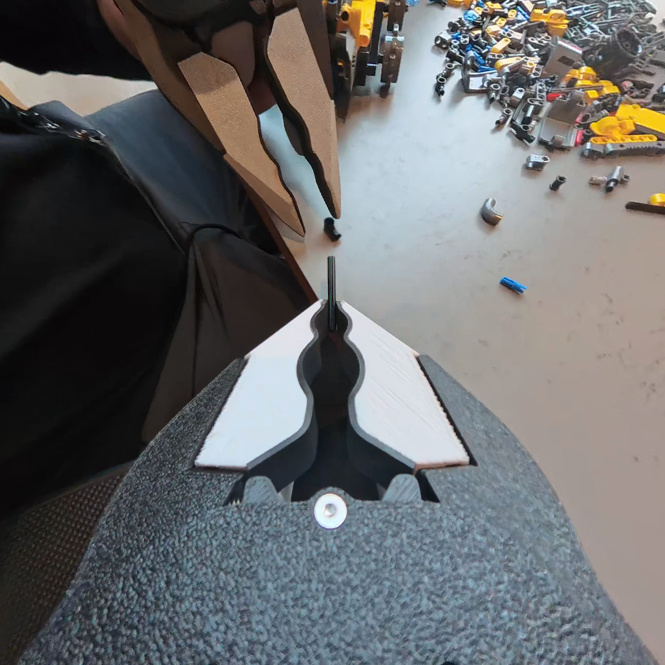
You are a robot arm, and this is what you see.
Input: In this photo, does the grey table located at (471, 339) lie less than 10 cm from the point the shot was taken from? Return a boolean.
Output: false
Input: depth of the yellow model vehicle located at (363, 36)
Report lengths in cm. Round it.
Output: 22 cm from the camera.
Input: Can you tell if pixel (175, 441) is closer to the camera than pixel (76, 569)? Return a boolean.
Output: true
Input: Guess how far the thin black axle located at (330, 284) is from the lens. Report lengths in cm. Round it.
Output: 16 cm, roughly.
